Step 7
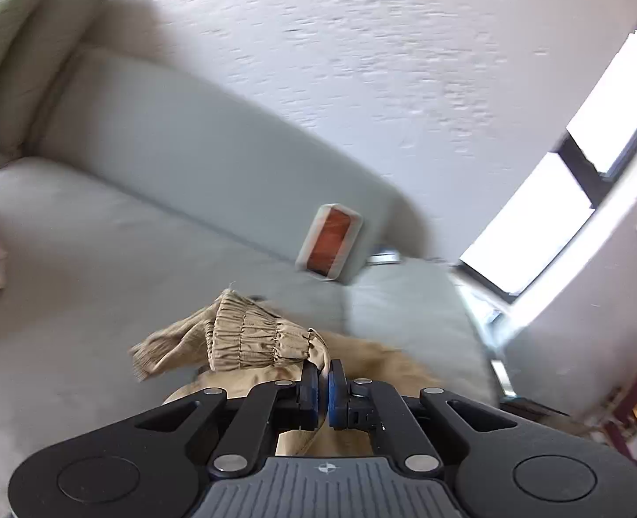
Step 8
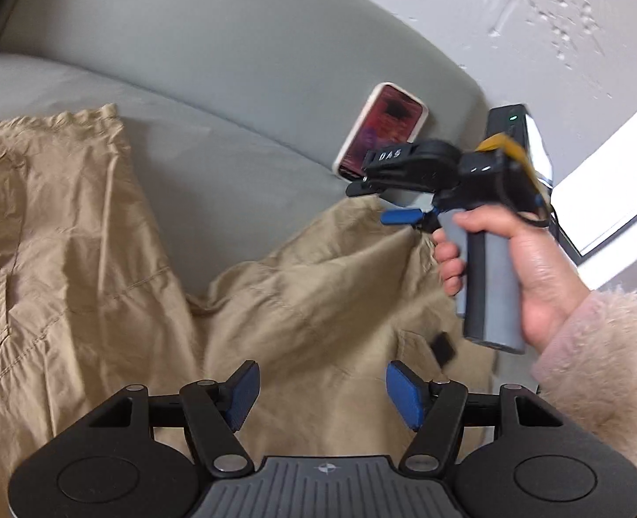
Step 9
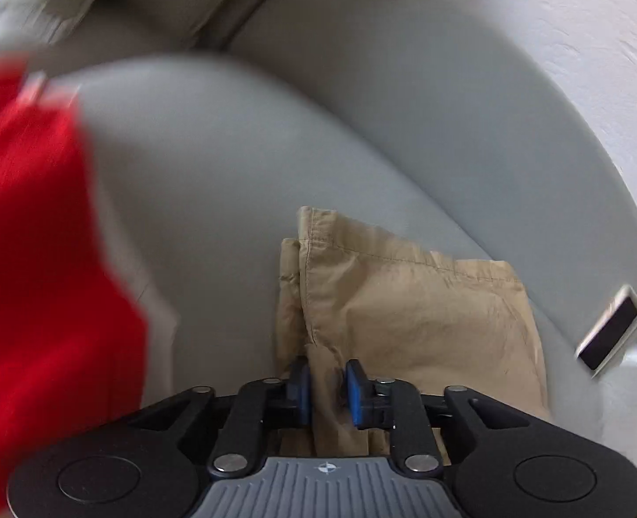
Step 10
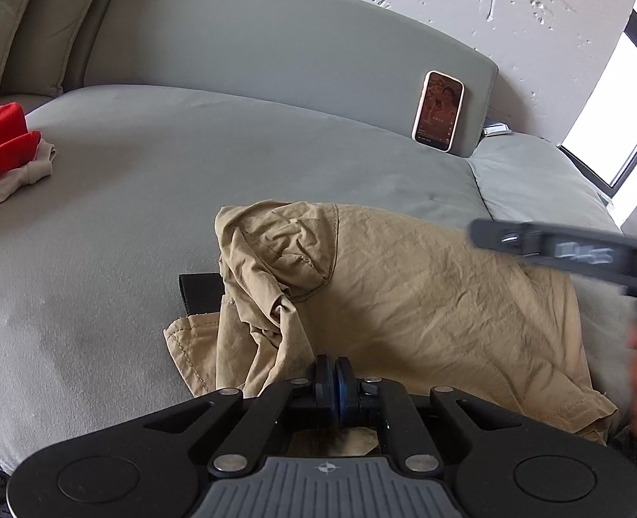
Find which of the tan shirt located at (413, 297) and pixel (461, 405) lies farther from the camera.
The tan shirt located at (413, 297) sits farther back.

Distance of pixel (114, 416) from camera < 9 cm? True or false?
false

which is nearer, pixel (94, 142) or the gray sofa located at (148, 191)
The closer one is the gray sofa located at (148, 191).

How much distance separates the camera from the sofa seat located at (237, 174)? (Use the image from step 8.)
Roughly 32.2 cm from the viewpoint.

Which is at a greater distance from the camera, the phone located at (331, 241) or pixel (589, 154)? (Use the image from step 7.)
That's pixel (589, 154).

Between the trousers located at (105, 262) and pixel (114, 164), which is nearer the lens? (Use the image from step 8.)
Looks like the trousers located at (105, 262).

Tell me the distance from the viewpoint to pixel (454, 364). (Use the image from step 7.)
58.5 cm.

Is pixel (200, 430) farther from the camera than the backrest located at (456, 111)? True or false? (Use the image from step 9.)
false

